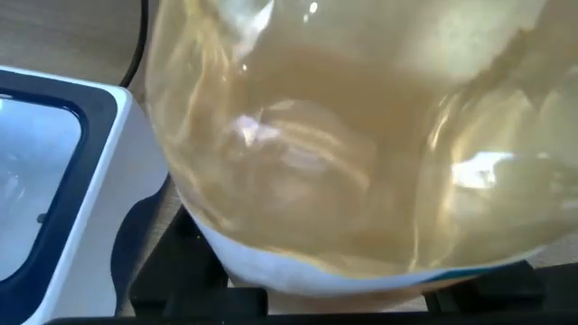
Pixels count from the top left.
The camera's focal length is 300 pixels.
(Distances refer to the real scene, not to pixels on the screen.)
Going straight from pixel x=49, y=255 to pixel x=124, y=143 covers 6.0cm.
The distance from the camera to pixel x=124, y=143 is 15.4cm.
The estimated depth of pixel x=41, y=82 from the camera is 14.9cm.
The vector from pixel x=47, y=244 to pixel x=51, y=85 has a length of 7.9cm.
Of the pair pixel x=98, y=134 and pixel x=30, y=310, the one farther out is pixel x=98, y=134.
